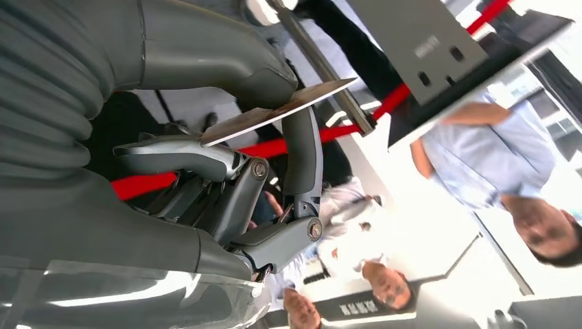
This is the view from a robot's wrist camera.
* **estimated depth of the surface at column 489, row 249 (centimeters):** 338.6
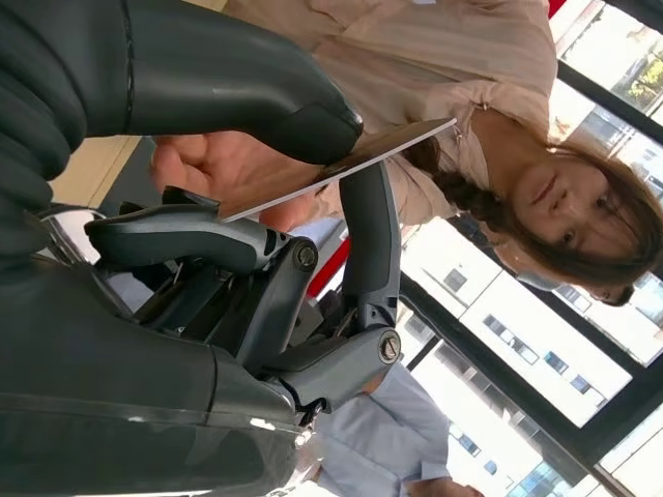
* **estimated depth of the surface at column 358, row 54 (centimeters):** 73.6
